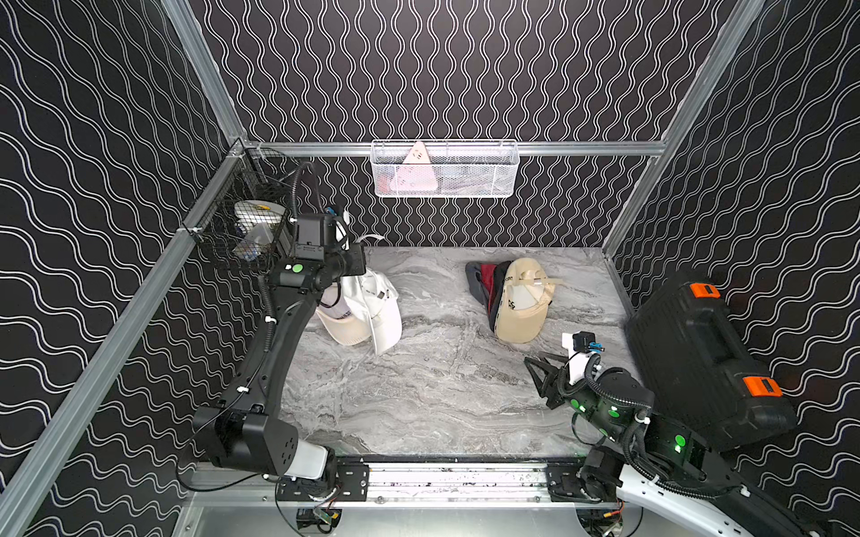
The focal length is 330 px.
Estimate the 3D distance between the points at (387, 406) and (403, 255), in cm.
54.6
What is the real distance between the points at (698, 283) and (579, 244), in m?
0.517
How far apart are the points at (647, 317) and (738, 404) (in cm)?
29.2
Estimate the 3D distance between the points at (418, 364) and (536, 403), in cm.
33.2
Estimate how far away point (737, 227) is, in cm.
111.0
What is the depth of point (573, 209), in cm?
114.5
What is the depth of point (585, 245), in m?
1.269
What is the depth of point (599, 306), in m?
1.075
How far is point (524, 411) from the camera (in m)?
0.868
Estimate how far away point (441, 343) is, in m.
0.990
